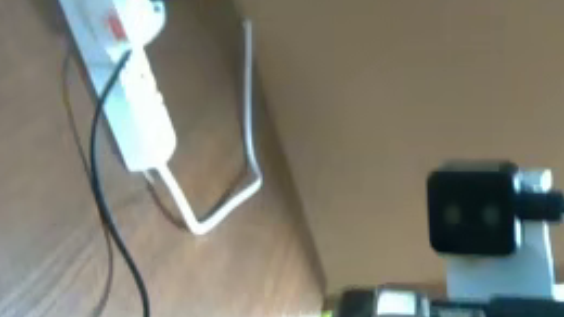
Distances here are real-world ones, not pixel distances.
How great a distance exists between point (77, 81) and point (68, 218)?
0.109 m

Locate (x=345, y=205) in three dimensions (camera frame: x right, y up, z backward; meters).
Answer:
(0.095, -0.067, -1.029)

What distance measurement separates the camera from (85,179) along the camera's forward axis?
1.789 ft

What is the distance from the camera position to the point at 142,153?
0.599 metres

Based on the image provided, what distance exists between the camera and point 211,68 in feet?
2.707

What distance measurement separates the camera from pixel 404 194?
0.999m

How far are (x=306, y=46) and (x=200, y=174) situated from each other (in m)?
0.292

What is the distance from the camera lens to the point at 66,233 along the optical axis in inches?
20.08

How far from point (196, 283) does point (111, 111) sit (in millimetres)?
190

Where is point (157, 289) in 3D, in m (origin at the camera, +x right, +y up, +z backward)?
(-0.100, -0.108, -0.613)

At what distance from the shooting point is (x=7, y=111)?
48.0 cm

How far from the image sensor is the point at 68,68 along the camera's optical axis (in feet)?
1.812

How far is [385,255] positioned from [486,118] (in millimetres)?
262

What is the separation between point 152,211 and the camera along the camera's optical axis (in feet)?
2.070

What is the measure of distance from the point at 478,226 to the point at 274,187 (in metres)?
0.640

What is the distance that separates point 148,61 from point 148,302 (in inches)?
7.87

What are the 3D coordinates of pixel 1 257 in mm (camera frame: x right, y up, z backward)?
(-161, -57, -448)

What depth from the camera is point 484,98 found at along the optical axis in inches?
35.95
